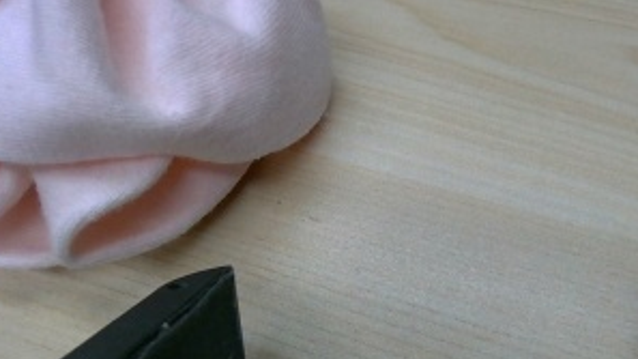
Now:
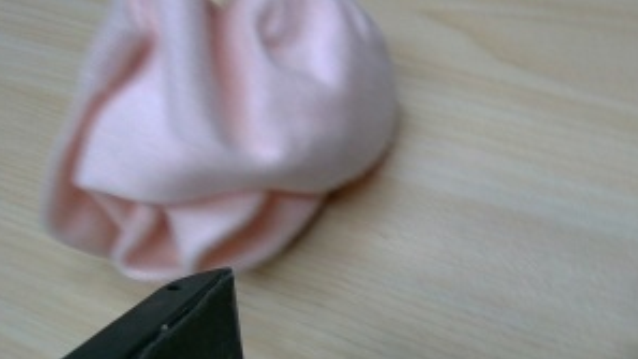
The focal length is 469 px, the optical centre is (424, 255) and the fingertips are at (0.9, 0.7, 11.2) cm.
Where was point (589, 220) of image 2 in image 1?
[541, 205]
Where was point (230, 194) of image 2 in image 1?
[122, 159]
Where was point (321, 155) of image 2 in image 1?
[240, 117]
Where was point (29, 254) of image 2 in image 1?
out of view
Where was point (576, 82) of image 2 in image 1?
[523, 65]
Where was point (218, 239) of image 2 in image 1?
[102, 213]
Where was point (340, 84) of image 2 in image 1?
[265, 37]
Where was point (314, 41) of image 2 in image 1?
out of view
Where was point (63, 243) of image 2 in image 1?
out of view
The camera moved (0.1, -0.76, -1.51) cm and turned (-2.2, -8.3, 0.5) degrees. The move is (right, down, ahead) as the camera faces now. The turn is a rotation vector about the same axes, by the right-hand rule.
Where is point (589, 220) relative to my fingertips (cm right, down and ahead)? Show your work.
In image 1: (541, 205)
Lens distortion: small
Without the rotation = (541, 205) rotated by (2.2, 8.3, -0.5) degrees = (617, 182)
Shift in y = 182 - 220 = -38 px
Pixels from centre = 182 - 255 = -73 px
Depth = (focal length × move down - pixels from centre × move ahead) / shift = (469 × (-0.76) - (-73) × (-1.51)) / (-38) = (-356.44 - 110.23) / (-38) = -466.67 / (-38) = 12.3 cm
Right of the camera = (x - centre x) × depth / focal length = (589 - 424) × 12.3 / 469 = 4.3 cm
Down from the camera = (y - centre y) × depth / focal length = (220 - 255) × 12.3 / 469 = -0.9 cm
Offset = (right, down, depth) - fingertips = (4.3, -0.9, 12.3) - (0.9, 0.7, 11.2) = (3.4, -1.6, 1.1) cm
Between the fingers? maybe
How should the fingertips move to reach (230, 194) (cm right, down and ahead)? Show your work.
In image 1: (122, 159)
Lens distortion: small
Without the rotation = (122, 159) rotated by (2.2, 8.3, -0.5) degrees = (208, 150)
Shift in y = 150 - 194 = -44 px
Pixels from centre = 150 - 255 = -105 px
Depth = (focal length × move down - pixels from centre × move ahead) / shift = (469 × (-0.76) - (-105) × (-1.51)) / (-44) = (-356.44 - 158.55) / (-44) = -514.99 / (-44) = 11.7 cm
Right of the camera = (x - centre x) × depth / focal length = (230 - 424) × 11.7 / 469 = -4.8 cm
Down from the camera = (y - centre y) × depth / focal length = (194 - 255) × 11.7 / 469 = -1.5 cm
Offset = (right, down, depth) - fingertips = (-4.8, -1.5, 11.7) - (0.9, 0.7, 11.2) = (-5.7, -2.2, 0.5) cm
Between the fingers? no
